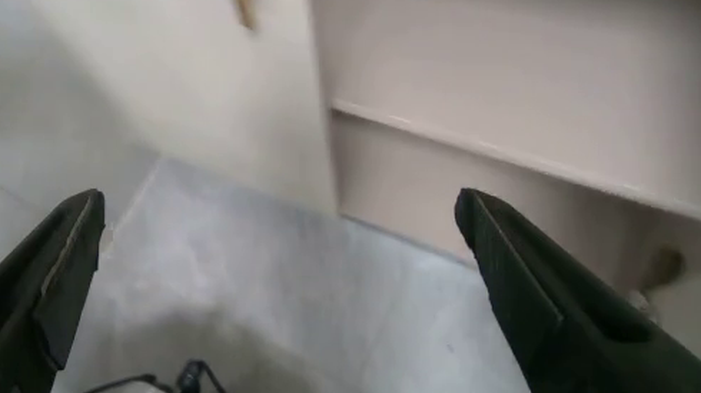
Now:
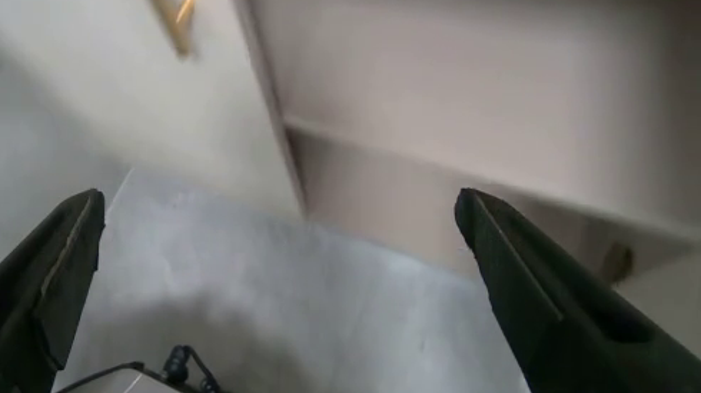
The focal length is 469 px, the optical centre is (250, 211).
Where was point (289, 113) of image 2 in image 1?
[337, 97]
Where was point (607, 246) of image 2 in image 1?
[649, 251]
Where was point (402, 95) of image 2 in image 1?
[450, 84]
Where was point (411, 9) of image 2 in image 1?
[459, 1]
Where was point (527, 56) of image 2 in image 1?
[579, 49]
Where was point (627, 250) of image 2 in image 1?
[674, 254]
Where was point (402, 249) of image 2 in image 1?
[434, 248]
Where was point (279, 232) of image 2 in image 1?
[306, 228]
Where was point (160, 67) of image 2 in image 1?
[214, 43]
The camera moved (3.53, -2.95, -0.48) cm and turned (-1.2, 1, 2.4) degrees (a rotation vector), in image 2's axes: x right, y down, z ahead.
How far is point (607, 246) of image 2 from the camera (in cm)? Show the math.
In image 1: (649, 251)
Lens distortion: small
Without the rotation = (649, 251) rotated by (1.2, -1, -2.4) degrees = (636, 224)
Disparity in x = 636 - 607 = 29 px
Pixels from centre = 636 - 250 = 386 px
Depth = (focal length * move right - pixels from centre * move ahead) / disparity = (469 * 3.53 - 386 * (-0.48)) / 29 = (1655.57 - (-185.28)) / 29 = 1840.85 / 29 = 63.5 cm
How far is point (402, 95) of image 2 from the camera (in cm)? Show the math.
In image 1: (450, 84)
Lens distortion: small
Without the rotation = (450, 84) rotated by (1.2, -1, -2.4) degrees = (436, 66)
Disparity in x = 436 - 402 = 34 px
Pixels from centre = 436 - 250 = 186 px
Depth = (focal length * move right - pixels from centre * move ahead) / disparity = (469 * 3.53 - 186 * (-0.48)) / 34 = (1655.57 - (-89.28)) / 34 = 1744.85 / 34 = 51.3 cm
